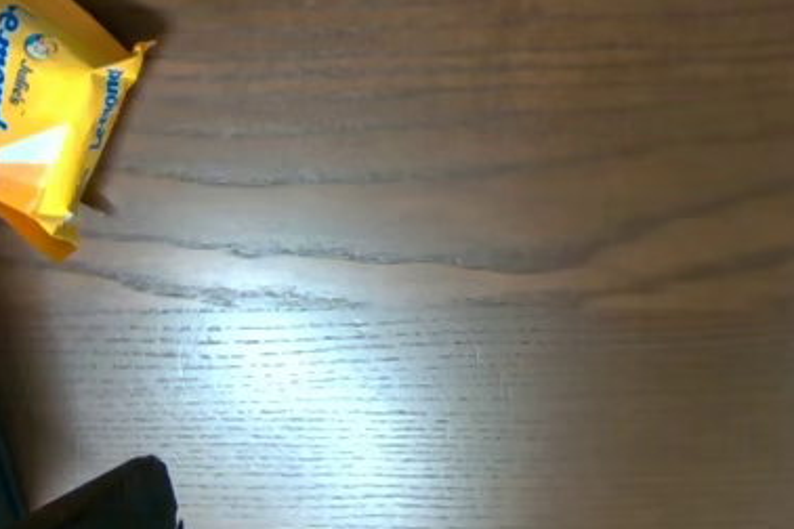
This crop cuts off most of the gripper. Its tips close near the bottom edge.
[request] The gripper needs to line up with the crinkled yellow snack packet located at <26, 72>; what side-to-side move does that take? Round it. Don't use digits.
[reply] Fourteen centimetres to the left.
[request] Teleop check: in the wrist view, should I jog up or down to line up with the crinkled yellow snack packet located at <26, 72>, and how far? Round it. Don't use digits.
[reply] Four centimetres up.
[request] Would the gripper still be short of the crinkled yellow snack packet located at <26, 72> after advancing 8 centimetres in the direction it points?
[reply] Yes.
